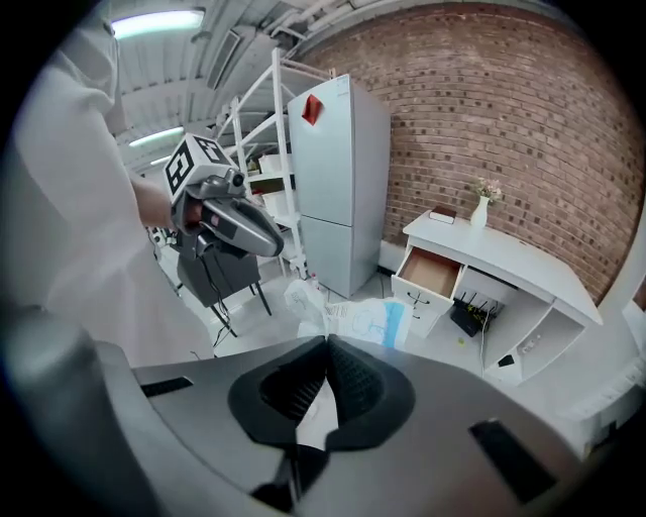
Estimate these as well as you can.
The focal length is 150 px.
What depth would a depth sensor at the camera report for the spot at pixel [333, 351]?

94 mm

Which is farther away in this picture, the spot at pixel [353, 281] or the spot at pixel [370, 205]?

the spot at pixel [353, 281]

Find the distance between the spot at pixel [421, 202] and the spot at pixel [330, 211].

849 mm

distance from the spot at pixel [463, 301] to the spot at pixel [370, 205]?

1271 mm

